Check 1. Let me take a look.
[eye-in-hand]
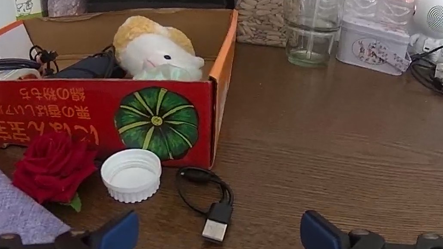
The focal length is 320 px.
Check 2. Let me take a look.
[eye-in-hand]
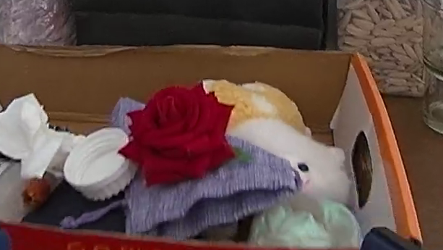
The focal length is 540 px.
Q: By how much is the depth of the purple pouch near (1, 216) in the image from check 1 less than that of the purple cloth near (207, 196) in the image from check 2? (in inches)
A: 3.5 inches
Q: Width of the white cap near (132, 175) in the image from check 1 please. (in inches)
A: roughly 1.6 inches
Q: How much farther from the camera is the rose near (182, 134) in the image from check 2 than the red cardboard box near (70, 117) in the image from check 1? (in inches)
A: 1.9 inches
